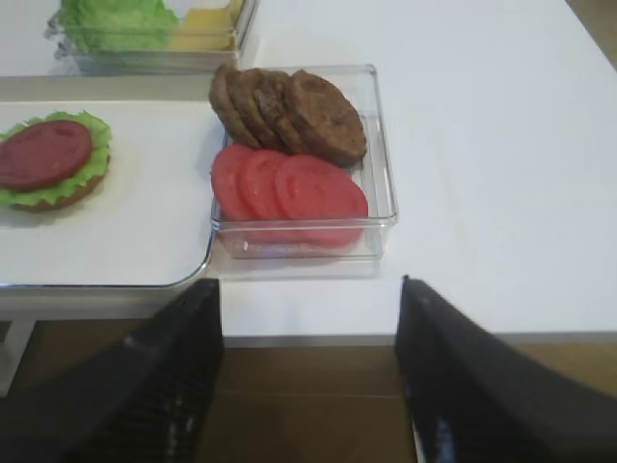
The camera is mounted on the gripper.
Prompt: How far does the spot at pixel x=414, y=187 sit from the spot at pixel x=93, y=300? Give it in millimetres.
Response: 271 millimetres

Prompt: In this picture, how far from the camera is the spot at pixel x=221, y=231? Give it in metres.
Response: 0.335 metres

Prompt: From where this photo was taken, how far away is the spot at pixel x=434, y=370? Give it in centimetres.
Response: 9.3 centimetres

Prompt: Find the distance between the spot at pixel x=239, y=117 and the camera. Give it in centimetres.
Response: 38.5 centimetres

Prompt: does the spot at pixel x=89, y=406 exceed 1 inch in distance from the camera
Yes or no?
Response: Yes

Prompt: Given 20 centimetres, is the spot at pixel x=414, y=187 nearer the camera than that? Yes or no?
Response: No

